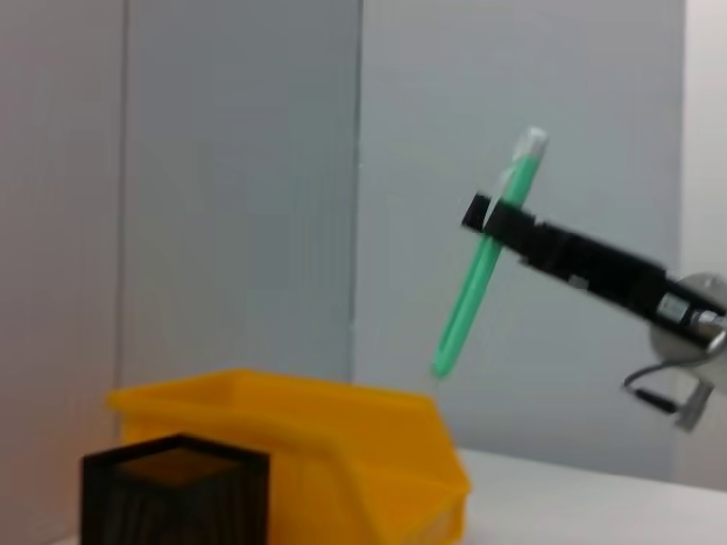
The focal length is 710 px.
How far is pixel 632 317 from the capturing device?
87.5 cm

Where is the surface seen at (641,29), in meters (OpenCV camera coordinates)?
(0.338, -0.296, 0.878)

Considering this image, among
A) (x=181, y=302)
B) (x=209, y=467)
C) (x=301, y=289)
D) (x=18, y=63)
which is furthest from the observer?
(x=301, y=289)

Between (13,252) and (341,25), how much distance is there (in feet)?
1.806

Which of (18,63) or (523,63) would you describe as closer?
(18,63)

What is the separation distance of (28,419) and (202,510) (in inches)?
8.94

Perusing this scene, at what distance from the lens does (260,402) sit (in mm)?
584

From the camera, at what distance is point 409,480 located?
20.61 inches

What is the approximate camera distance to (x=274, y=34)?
2.522 feet

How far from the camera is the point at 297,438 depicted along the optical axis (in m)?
0.418

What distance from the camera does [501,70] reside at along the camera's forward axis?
905 mm

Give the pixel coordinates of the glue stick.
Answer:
(480,270)

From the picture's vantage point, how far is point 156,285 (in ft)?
2.019

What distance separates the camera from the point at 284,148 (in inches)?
31.09

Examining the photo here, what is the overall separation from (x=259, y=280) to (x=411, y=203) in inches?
10.51

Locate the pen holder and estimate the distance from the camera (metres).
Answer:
(178, 497), 0.336 metres

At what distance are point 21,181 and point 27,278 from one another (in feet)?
0.225

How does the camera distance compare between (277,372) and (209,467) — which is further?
(277,372)

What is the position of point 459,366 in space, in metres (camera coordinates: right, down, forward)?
(0.124, 0.121, 0.917)
